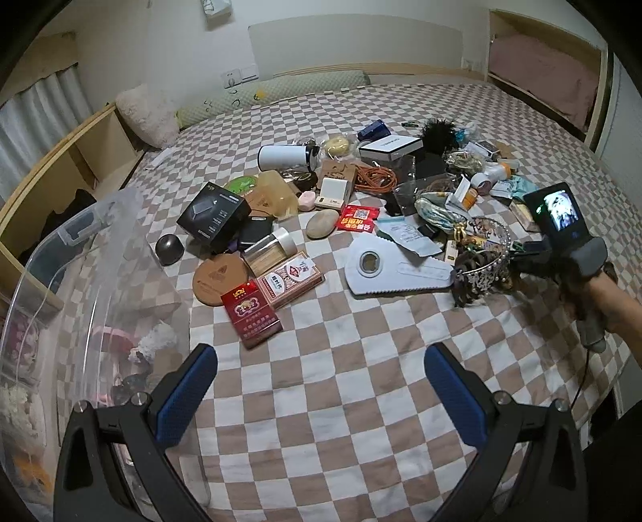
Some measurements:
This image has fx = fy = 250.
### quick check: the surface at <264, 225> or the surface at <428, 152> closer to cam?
The surface at <264, 225>.

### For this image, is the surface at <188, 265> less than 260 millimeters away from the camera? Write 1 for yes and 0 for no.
0

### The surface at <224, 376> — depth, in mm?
Approximately 285 millimeters.

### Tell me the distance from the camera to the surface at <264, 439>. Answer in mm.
Approximately 232 millimeters.

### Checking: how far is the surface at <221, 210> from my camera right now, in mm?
Approximately 386 millimeters.

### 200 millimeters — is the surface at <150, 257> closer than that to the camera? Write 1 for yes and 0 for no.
0

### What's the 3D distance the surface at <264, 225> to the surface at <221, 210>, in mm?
Approximately 82 millimeters.

